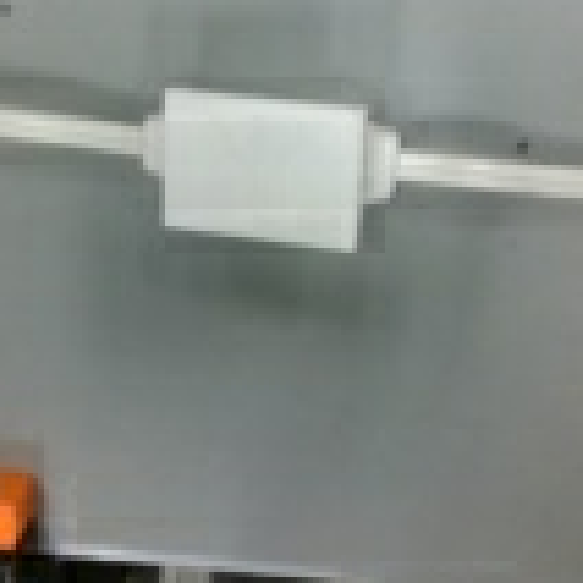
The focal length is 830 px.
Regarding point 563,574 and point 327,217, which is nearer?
point 327,217

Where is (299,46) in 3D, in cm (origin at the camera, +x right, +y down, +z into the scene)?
(0.2, -5.6, 19.2)

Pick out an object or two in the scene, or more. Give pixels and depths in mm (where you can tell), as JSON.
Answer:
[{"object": "white cable", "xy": [30, 123]}, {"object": "white inline block", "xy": [266, 167], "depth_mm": 177}, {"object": "grey bench", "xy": [277, 398], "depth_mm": 226}]

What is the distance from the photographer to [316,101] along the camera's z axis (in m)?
0.195

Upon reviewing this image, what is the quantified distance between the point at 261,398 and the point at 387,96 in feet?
0.285

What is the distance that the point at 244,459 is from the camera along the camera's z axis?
23.3 centimetres

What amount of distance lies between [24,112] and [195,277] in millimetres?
56

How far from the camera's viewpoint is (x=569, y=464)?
9.01 inches

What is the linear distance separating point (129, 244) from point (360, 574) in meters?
0.119

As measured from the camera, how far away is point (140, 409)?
22.9 centimetres

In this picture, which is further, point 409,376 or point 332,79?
point 409,376

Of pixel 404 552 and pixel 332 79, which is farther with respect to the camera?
pixel 404 552

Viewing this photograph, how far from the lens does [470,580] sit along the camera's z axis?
24.4 cm

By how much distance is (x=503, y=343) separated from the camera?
0.710 ft

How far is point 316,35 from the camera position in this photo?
0.626 ft

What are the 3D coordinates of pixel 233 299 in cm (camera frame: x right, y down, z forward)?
(-1.5, 0.2, 21.6)

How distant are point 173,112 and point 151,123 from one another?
0.013m

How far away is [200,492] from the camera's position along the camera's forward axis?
0.781 feet
